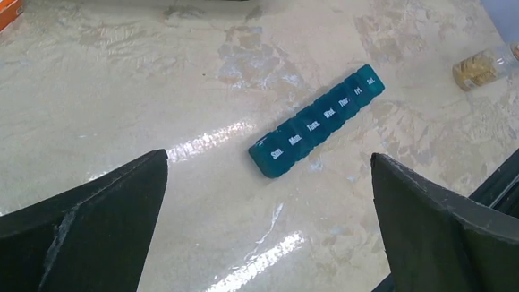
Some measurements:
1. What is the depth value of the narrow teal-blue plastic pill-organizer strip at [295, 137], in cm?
The camera is 35.1 centimetres from the narrow teal-blue plastic pill-organizer strip at [295, 137].
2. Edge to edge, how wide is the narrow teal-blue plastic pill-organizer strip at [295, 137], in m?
Looks like 0.038 metres.
